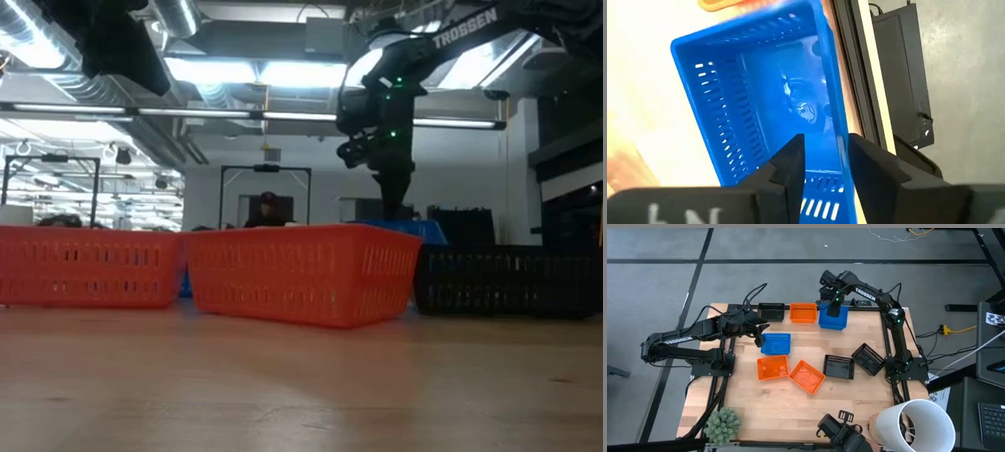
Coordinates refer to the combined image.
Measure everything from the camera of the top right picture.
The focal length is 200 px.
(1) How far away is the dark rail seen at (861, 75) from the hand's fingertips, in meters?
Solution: 0.118
